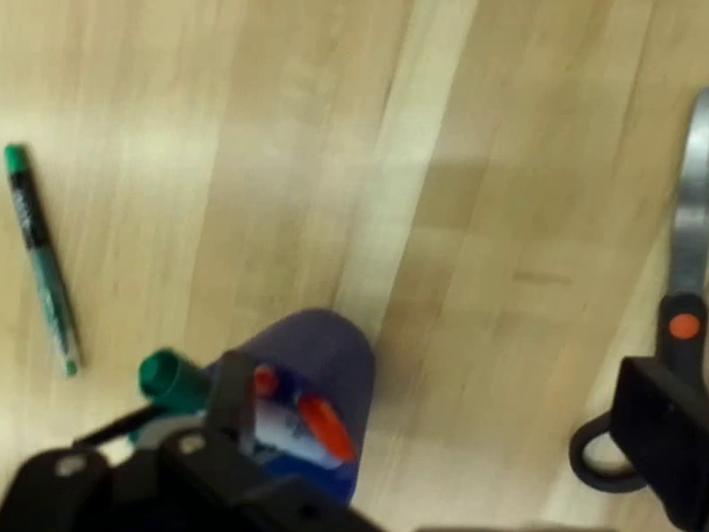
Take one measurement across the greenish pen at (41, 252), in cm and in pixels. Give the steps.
Physical span ≈ 13.6 cm
Edge pixels: (12, 144), (75, 374)
Span in the image = sqrt((75 - 12)^2 + (374 - 144)^2) = 238 px
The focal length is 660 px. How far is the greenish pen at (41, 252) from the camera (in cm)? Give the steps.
Depth = focal length * physical span / span in the image = 660 * 13.6 / 238 = 37.7 cm
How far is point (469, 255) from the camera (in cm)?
32.6
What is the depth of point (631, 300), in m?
0.311
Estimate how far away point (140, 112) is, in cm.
34.5
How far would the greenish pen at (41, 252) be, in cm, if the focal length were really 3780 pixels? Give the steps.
Depth = focal length * physical span / span in the image = 3780 * 13.6 / 238 = 216.0 cm
